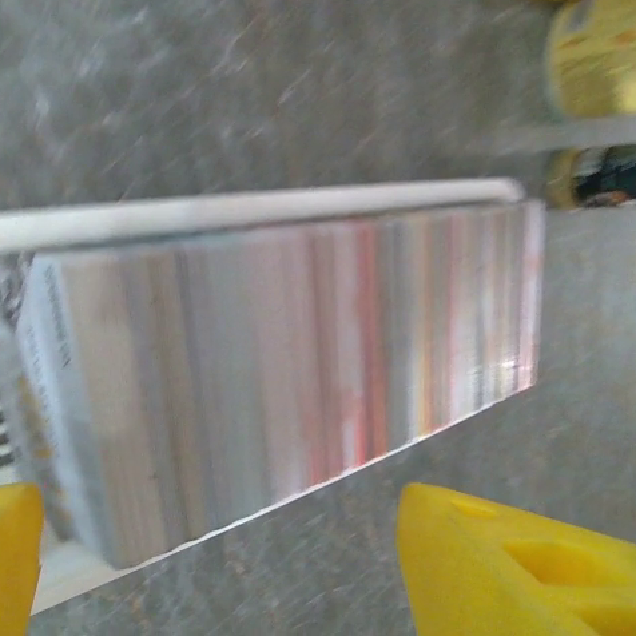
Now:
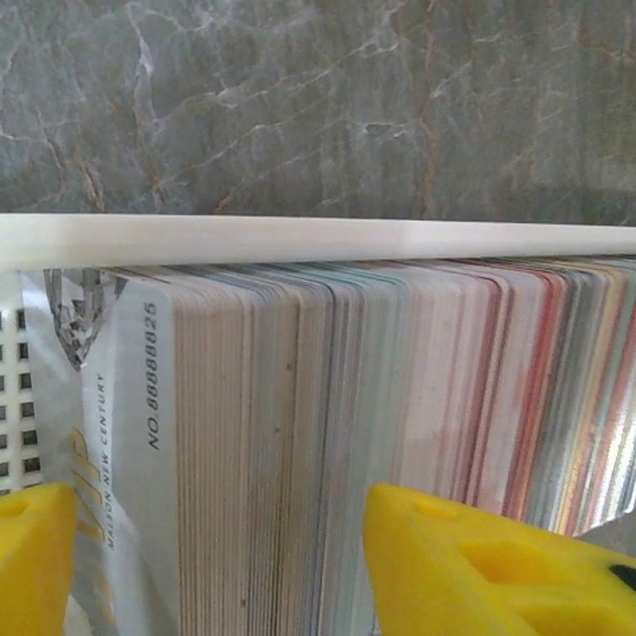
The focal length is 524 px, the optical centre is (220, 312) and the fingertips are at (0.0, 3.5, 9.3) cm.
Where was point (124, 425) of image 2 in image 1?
[49, 360]
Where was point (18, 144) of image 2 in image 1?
out of view
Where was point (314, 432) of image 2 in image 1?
[183, 348]
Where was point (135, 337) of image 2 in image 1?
[43, 294]
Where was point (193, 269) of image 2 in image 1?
[84, 246]
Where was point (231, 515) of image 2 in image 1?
[130, 410]
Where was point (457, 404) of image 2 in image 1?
[301, 322]
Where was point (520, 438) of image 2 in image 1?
[365, 346]
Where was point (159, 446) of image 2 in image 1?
[71, 367]
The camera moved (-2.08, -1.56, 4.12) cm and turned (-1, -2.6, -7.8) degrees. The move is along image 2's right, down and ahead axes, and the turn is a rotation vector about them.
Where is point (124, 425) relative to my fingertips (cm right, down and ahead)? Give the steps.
In image 1: (49, 360)
Lens distortion: small
Corrected for the turn = (49, 360) rotated by (1, 2.6, 7.8) degrees = (71, 329)
Shift in y = 329 - 425 = -96 px
Pixels from centre = 329 - 312 = 17 px
Depth = (focal length × move down - pixels from centre × move ahead) / shift = (524 × (-1.56) - 17 × 4.12) / (-96) = (-817.44 - 70.04) / (-96) = -887.48 / (-96) = 9.2 cm
Right of the camera = (x - centre x) × depth / focal length = (124 - 220) × 9.2 / 524 = -1.7 cm
Down from the camera = (y - centre y) × depth / focal length = (425 - 312) × 9.2 / 524 = 2.0 cm
From the fingertips = (right, down, depth) - fingertips = (-1.7, 2.0, 9.2) - (0.0, 3.5, 9.3) = (-1.7, -1.5, -0.1) cm
Between the fingers? maybe
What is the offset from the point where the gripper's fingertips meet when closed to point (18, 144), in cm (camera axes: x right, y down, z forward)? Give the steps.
In image 1: out of view, so can't triangulate
Depth ≈ 11.0 cm
Right of the camera = (x - centre x) × depth / focal length = (18 - 220) × 11.0 / 524 = -4.2 cm
Down from the camera = (y - centre y) × depth / focal length = (144 - 312) × 11.0 / 524 = -3.5 cm
From the fingertips = (right, down, depth) - fingertips = (-4.2, -3.5, 11.0) - (0.0, 3.5, 9.3) = (-4.2, -7.0, 1.7) cm
Between the fingers? no
